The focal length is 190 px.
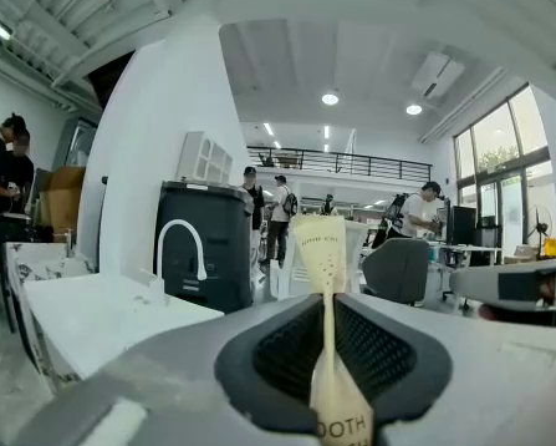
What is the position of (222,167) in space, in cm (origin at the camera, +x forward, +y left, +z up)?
(290.8, 90.3, 85.0)

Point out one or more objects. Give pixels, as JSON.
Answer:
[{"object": "packet", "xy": [321, 247]}]

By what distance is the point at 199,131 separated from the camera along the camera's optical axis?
2.309 meters

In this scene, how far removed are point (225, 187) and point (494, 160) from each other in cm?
564.6

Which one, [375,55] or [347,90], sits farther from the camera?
[347,90]

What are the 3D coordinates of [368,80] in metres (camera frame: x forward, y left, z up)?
(3.915, -2.384, 3.988)

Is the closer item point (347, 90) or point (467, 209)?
point (467, 209)

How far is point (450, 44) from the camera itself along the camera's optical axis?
1849 millimetres

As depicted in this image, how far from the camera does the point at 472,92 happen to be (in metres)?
2.201

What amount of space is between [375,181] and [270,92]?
14.581 feet

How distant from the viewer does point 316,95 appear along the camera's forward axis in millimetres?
5020

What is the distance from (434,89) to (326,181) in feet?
12.977

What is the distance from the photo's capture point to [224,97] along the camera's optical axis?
9.321 ft

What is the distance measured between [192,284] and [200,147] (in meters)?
1.869

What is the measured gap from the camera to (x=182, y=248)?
1096 millimetres

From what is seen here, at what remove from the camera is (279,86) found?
5204 millimetres

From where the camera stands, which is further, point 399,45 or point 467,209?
point 399,45

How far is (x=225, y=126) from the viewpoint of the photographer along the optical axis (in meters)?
3.071
